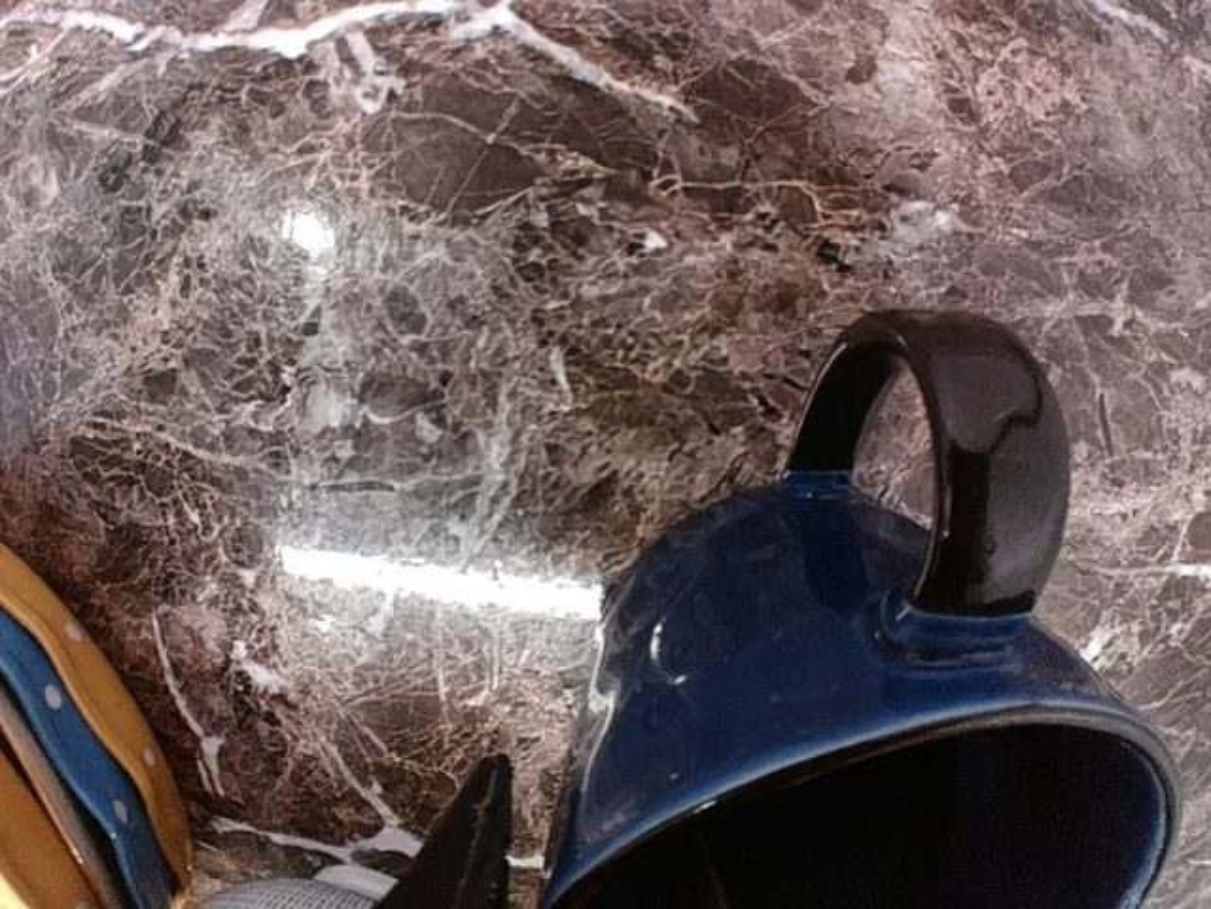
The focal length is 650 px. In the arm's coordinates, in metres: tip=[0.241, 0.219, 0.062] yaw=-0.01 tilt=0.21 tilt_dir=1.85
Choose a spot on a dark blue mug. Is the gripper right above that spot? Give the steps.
Dark blue mug: pixel (835, 714)
Going straight down, the gripper lands at: (604, 634)
Gap right in the image ≈ 0.025 m
Gap up in the image ≈ 0.037 m, ignoring height (the point only appears below the landing spot because of the viewpoint)
Image right, in the arm's axes = (cos(yaw), sin(yaw)) = (cos(-0.01), sin(-0.01)) = (1.000, -0.010)
Image up, in the arm's axes = (-sin(yaw), cos(yaw)) = (0.010, 1.000)
Move = gap right × image right + gap up × image up = 0.025 × (1.000, -0.010) + 0.037 × (0.010, 1.000) = (0.025, 0.037) m
Goal = tip + move = (0.241, 0.219) + (0.025, 0.037) = (0.266, 0.256) m
Distance to move = √(0.025² + 0.037²) = 0.045 m
Lined up (within 0.02 m)? 0.045 ≥ 0.02, so no
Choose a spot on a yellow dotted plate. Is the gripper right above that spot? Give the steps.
Yellow dotted plate: pixel (103, 699)
Going straight down, the gripper lands at: (604, 634)
Gap right in the image ≈ -0.148 m
Gap up in the image ≈ -0.031 m
Image right, in the arm's axes = (cos(yaw), sin(yaw)) = (cos(-0.01), sin(-0.01)) = (1.000, -0.010)
Image up, in the arm's axes = (-sin(yaw), cos(yaw)) = (0.010, 1.000)
Move = gap right × image right + gap up × image up = -0.148 × (1.000, -0.010) + (-0.031) × (0.010, 1.000) = (-0.148, -0.030) m
Goal = tip + move = (0.241, 0.219) + (-0.148, -0.030) = (0.093, 0.189) m
Distance to move = √((-0.148)² + (-0.030)²) = 0.151 m
Lined up (within 0.02 m)? 0.151 ≥ 0.02, so no
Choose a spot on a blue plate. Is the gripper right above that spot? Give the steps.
Blue plate: pixel (72, 748)
Going straight down, the gripper lands at: (604, 634)
Gap right in the image ≈ -0.143 m
Gap up in the image ≈ -0.034 m
Image right, in the arm's axes = (cos(yaw), sin(yaw)) = (cos(-0.01), sin(-0.01)) = (1.000, -0.010)
Image up, in the arm's axes = (-sin(yaw), cos(yaw)) = (0.010, 1.000)
Move = gap right × image right + gap up × image up = -0.143 × (1.000, -0.010) + (-0.034) × (0.010, 1.000) = (-0.143, -0.033) m
Goal = tip + move = (0.241, 0.219) + (-0.143, -0.033) = (0.098, 0.186) m
Distance to move = √((-0.143)² + (-0.033)²) = 0.147 m
Lined up (within 0.02 m)? 0.147 ≥ 0.02, so no
